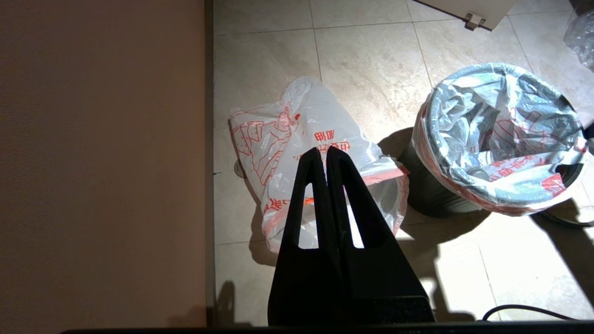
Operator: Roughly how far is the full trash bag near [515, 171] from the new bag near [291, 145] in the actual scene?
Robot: 367 mm.
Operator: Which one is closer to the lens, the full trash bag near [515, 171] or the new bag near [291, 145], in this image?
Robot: The full trash bag.
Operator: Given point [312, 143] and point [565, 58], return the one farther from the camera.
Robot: Point [565, 58].
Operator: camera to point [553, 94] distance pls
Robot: 491 mm.
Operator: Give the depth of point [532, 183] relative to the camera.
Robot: 433 mm.
